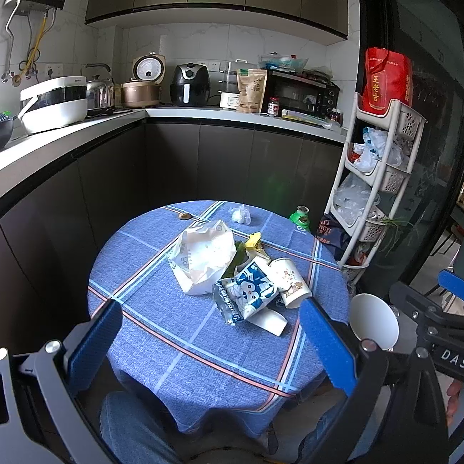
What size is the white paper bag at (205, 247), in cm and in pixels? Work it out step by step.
True span ~ 15.2 cm
Opposite edges: (180, 286), (223, 221)
Span in the image = sqrt((223 - 180)**2 + (286 - 221)**2) = 78 px
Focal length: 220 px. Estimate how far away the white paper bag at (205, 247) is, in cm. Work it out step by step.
Depth = focal length * true span / span in the image = 220 * 15.2 / 78 = 42.9 cm
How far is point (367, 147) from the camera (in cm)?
77.4
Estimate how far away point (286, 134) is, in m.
1.113
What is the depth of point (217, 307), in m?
0.372
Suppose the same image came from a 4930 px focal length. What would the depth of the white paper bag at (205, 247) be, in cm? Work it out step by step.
Depth = focal length * true span / span in the image = 4930 * 15.2 / 78 = 960.7 cm
